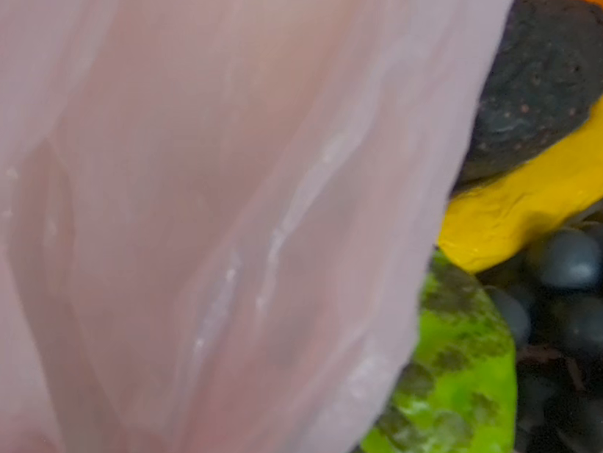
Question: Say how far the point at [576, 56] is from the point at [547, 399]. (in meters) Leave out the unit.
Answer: 0.09

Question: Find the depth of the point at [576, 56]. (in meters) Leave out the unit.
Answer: 0.17

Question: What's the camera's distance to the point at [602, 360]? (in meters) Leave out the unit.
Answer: 0.17

